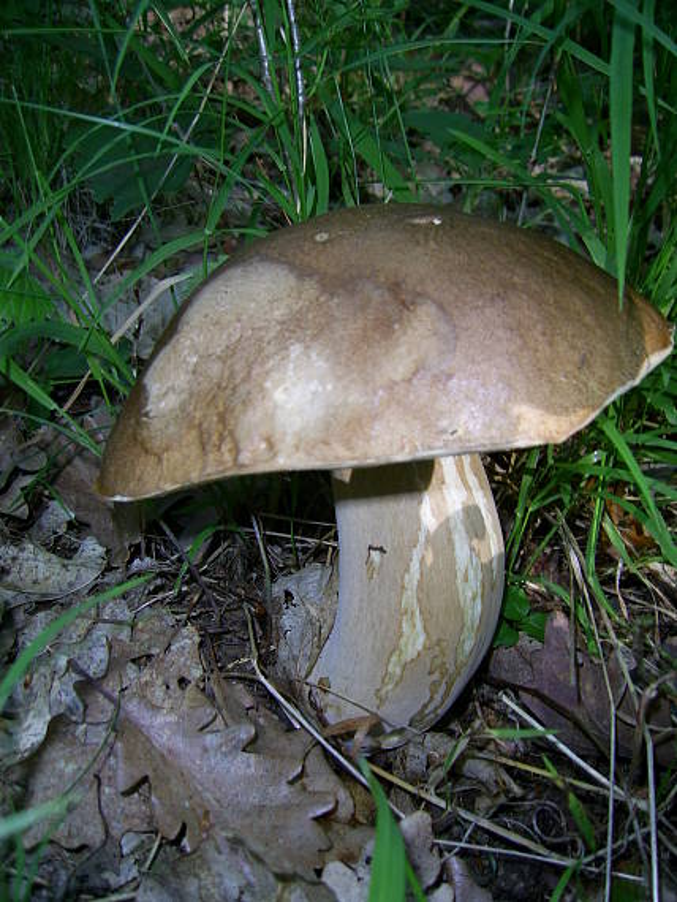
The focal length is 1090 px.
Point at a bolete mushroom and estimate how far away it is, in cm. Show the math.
Pixel: (388, 418)
Opposite edges: (288, 674), (478, 219)
Apparent size = sqrt((478 - 288)**2 + (674 - 219)**2) = 493 px
Real size ~ 10.2 cm
Distance = focal length * real size / apparent size = 1090 * 10.2 / 493 = 22.6 cm
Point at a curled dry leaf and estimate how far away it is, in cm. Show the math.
Pixel: (573, 690)
Opposite edges: (497, 649), (671, 755)
Apparent size = sqrt((671 - 497)**2 + (755 - 649)**2) = 204 px
Real size ~ 5.4 cm
Distance = focal length * real size / apparent size = 1090 * 5.4 / 204 = 28.9 cm
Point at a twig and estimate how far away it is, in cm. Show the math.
Pixel: (299, 714)
Opposite edges: (245, 606), (399, 815)
Apparent size = sqrt((399 - 245)**2 + (815 - 606)**2) = 260 px
Real size ~ 6.6 cm
Distance = focal length * real size / apparent size = 1090 * 6.6 / 260 = 27.7 cm
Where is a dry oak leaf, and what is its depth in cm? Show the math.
Pixel: (220, 782)
Opposite edges: (122, 719), (325, 848)
Apparent size = sqrt((325 - 122)**2 + (848 - 719)**2) = 241 px
Real size ~ 5.7 cm
Distance = focal length * real size / apparent size = 1090 * 5.7 / 241 = 25.8 cm
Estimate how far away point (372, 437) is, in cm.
20.7
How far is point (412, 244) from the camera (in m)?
0.23
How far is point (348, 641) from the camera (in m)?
0.28
